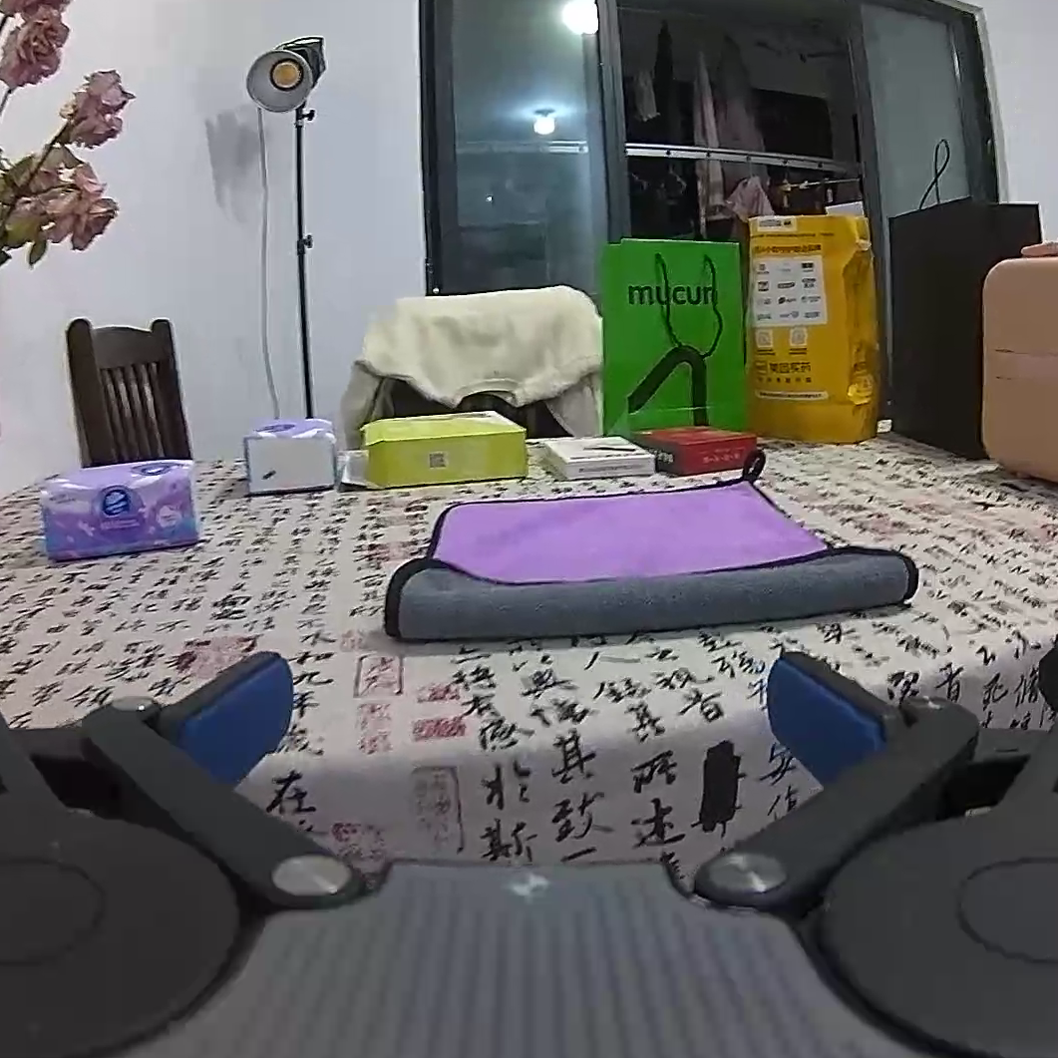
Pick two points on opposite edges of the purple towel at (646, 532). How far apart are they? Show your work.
Physical size ≈ 28.1 cm
Edge pixels: (429, 550), (793, 521)
Size in pixels = sqrt((793 - 429)^2 + (550 - 521)^2) = 365 px
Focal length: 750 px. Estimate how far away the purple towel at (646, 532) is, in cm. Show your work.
Depth = focal length * physical size / size in pixels = 750 * 28.1 / 365 = 57.7 cm
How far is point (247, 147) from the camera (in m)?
1.89
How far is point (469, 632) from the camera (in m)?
0.38
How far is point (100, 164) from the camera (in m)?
1.10
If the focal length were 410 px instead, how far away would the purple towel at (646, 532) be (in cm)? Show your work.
Depth = focal length * physical size / size in pixels = 410 * 28.1 / 365 = 31.6 cm
